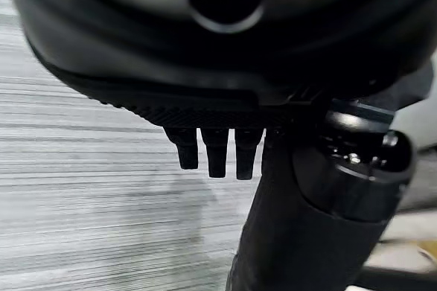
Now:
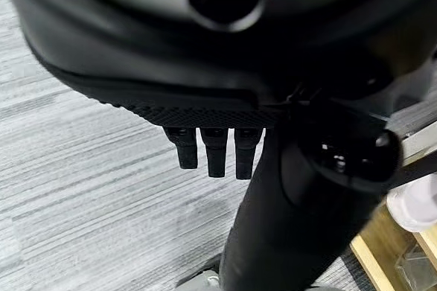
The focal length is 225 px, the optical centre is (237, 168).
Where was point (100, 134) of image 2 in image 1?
[37, 87]
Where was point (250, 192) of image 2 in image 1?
on the gripper
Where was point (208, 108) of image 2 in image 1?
on the gripper
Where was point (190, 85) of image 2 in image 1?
on the gripper
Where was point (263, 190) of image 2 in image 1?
on the gripper
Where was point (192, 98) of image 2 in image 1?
on the gripper
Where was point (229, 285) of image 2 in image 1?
on the gripper
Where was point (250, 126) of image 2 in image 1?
on the gripper
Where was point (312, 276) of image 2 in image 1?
on the gripper
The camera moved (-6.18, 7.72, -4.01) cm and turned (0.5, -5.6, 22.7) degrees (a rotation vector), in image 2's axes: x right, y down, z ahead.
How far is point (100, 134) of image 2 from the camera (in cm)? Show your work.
In image 1: (37, 87)
Lens distortion: small
With the camera's turn undone = (37, 87) rotated by (-0.5, 5.6, -22.7) degrees = (60, 168)
Disparity in x = 60 - 100 = -40 px
Pixels from centre = 60 - 237 = -177 px
Depth = (focal length · move right - pixels from centre · move ahead) / disparity = (225 · (-6.18) - (-177) · (-4.01)) / (-40) = (-1390.5 - 709.77) / (-40) = -2100.27 / (-40) = 52.5 cm
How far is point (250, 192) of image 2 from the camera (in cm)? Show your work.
In image 1: it moves with the camera, so can't triangulate
Estimated depth ≈ 7.0 cm
